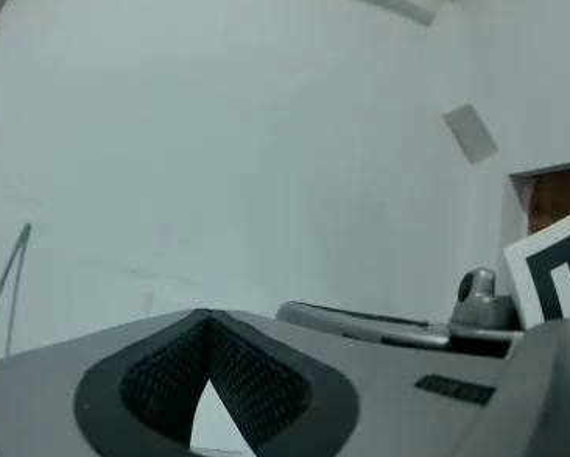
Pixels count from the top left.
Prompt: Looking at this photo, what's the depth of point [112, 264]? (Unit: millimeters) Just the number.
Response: 598

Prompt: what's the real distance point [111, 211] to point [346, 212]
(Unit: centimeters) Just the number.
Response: 74.0

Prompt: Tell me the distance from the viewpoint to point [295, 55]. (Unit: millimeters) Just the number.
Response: 702

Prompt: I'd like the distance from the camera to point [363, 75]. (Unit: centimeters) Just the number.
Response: 76.8

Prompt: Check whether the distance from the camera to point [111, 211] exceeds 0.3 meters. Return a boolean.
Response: true

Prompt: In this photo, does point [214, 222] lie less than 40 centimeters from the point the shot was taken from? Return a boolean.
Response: false

